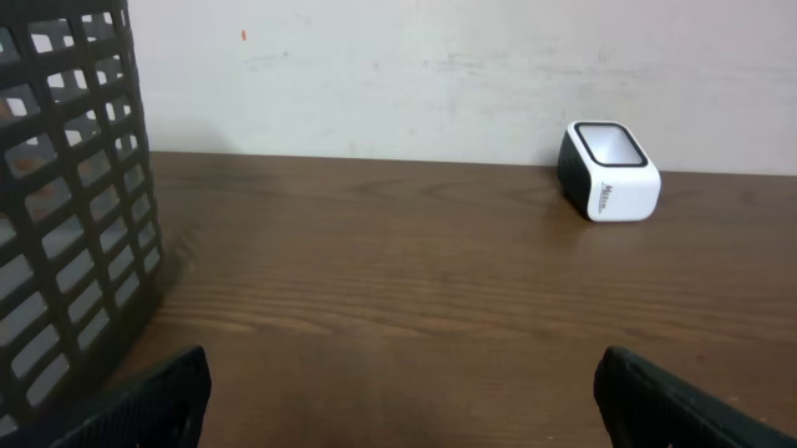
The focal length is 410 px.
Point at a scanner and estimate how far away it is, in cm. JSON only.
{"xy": [610, 168], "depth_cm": 46.4}
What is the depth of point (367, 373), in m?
0.29
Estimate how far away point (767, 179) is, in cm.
61.9
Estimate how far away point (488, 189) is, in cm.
54.9
